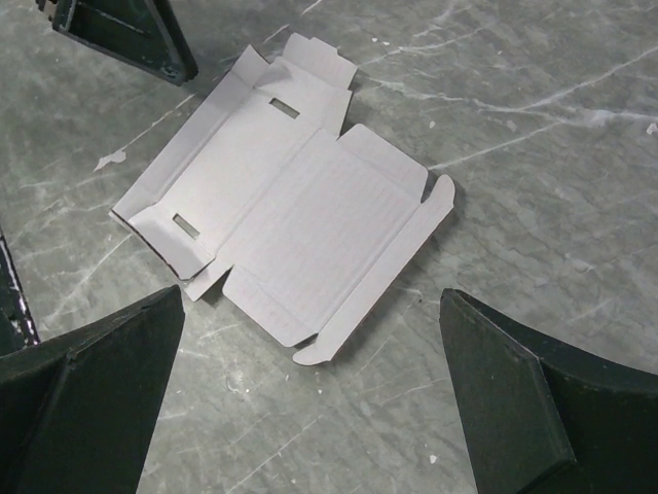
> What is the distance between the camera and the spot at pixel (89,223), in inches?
14.9 in
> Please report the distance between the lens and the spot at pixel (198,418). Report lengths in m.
0.306 m
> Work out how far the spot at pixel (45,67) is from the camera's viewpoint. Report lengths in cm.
45.0 cm
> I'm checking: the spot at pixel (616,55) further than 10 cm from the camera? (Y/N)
Y
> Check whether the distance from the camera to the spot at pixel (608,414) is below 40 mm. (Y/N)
N
